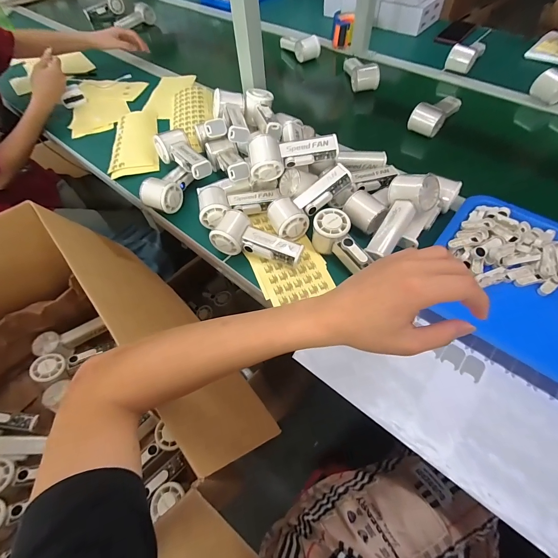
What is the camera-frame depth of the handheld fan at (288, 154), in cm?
52.6
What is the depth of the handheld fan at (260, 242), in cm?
50.4
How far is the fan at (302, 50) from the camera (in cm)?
92.6
